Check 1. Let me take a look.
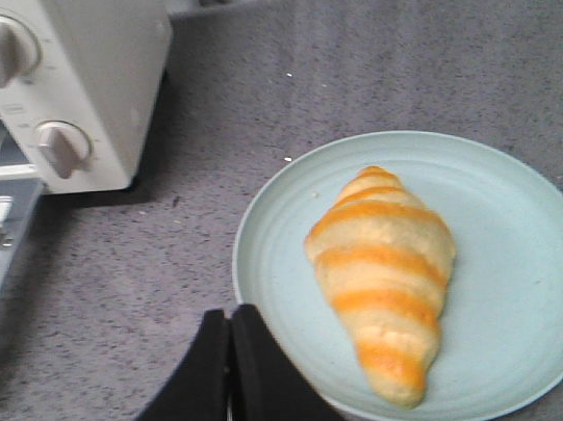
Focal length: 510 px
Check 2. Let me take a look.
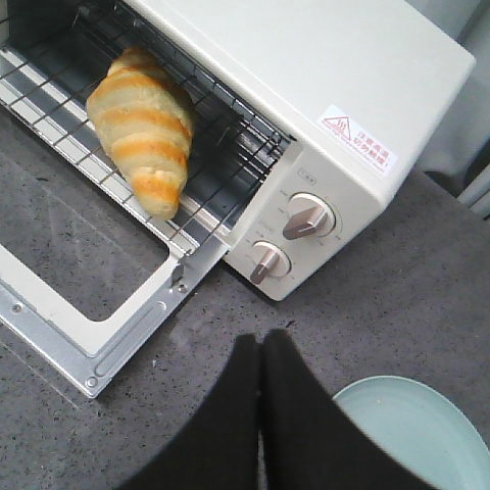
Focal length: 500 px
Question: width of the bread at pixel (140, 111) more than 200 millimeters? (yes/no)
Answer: no

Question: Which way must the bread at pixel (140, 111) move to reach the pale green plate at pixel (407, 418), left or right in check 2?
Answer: right

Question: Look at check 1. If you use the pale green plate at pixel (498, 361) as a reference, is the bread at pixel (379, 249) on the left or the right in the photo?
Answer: left

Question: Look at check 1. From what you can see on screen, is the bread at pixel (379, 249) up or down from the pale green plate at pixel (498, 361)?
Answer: up

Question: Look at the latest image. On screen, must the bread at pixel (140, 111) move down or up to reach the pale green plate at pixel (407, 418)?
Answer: down

